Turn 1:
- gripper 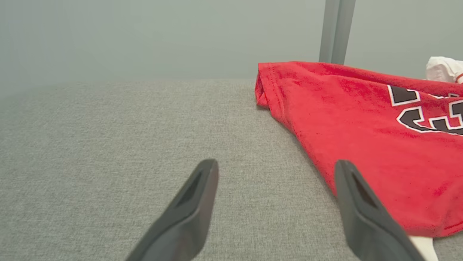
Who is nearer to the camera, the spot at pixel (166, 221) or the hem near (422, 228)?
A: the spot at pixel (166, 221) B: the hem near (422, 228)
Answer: A
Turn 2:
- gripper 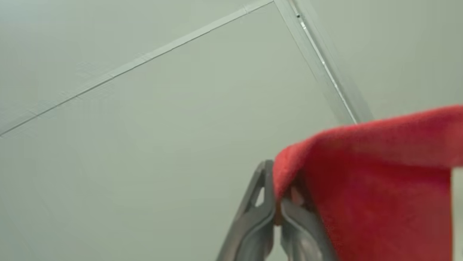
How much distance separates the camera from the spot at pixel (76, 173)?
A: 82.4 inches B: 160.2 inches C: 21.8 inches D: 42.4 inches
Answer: C
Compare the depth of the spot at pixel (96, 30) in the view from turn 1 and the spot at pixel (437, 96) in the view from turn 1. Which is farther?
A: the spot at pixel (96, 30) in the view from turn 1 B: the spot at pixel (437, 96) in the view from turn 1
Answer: A
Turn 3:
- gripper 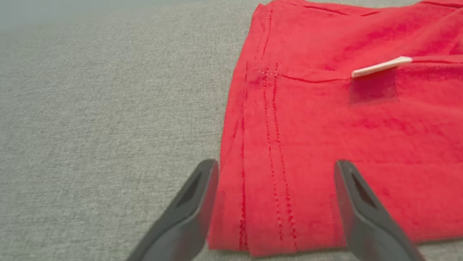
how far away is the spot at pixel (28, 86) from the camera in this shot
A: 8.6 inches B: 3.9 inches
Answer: A
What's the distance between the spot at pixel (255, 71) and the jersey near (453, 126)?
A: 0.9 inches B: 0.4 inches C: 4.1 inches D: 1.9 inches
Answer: C
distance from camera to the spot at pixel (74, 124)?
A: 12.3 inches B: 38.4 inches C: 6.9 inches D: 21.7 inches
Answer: C
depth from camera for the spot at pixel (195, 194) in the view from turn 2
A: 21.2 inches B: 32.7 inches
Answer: A
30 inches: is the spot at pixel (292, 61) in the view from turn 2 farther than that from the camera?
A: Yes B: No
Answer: B
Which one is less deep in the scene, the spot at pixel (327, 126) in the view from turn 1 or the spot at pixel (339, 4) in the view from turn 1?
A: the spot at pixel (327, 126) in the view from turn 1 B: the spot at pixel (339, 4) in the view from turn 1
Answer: A
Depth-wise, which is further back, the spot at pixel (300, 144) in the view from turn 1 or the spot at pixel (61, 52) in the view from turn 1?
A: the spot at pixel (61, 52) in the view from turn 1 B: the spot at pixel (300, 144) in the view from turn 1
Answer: A
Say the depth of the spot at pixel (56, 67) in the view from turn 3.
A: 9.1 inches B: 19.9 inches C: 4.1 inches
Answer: A
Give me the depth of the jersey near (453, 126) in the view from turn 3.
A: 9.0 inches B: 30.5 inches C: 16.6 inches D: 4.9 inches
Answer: D
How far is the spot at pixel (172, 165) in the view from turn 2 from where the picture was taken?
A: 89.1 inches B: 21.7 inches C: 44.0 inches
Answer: B
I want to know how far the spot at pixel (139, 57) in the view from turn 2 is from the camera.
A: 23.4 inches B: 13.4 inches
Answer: A
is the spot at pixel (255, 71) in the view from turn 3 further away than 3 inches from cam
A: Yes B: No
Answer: A
